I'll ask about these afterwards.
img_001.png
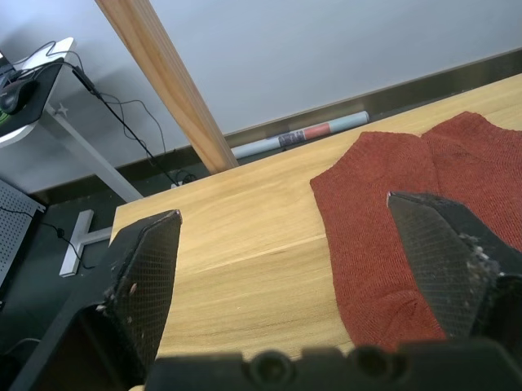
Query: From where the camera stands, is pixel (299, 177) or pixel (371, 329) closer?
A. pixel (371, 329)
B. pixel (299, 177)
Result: A
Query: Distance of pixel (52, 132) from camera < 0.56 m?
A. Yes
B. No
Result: B
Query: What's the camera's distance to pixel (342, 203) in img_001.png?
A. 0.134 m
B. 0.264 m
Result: B
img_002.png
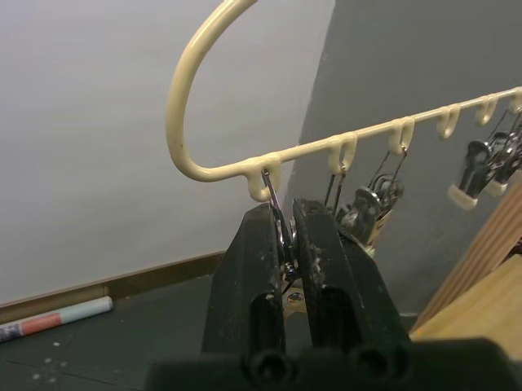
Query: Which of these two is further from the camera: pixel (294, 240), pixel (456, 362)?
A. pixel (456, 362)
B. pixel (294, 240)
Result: B
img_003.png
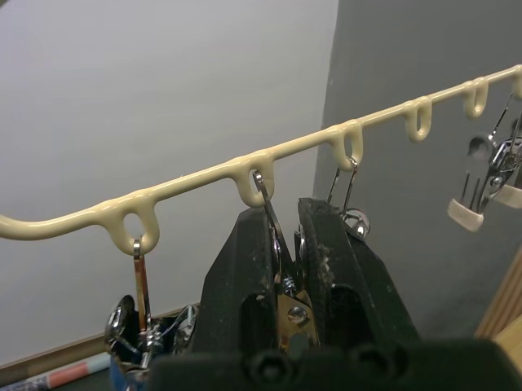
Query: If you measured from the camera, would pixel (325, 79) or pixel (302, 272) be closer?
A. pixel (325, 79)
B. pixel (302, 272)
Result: B
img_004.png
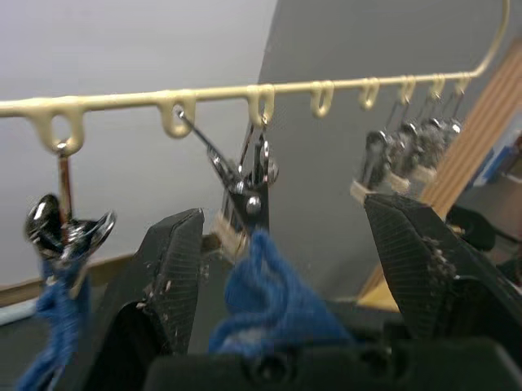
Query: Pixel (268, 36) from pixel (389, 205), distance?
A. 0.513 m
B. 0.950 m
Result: B
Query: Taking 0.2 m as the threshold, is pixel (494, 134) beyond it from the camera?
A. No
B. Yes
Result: B
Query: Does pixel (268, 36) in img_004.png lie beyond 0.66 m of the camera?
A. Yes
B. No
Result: A
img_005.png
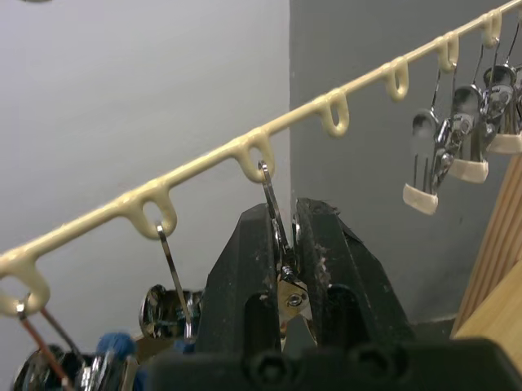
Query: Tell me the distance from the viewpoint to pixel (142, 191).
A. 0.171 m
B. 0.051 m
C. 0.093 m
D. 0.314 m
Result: C
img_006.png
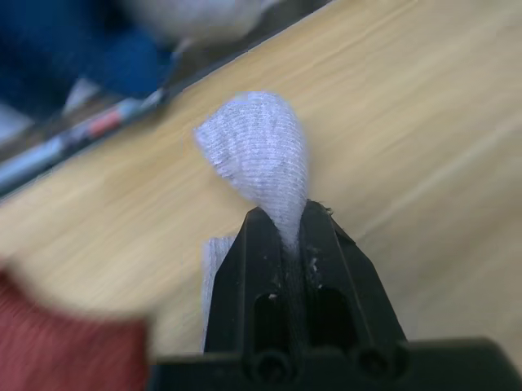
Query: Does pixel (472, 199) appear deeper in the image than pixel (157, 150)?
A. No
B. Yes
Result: A
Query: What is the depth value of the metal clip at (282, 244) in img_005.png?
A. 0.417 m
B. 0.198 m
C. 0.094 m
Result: C
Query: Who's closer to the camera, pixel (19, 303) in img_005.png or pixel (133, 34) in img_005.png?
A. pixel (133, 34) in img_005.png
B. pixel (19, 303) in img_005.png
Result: B
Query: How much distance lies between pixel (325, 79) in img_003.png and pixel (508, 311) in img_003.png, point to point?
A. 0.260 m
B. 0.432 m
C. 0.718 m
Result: C
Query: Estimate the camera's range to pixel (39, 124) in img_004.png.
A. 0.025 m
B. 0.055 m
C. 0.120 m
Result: C
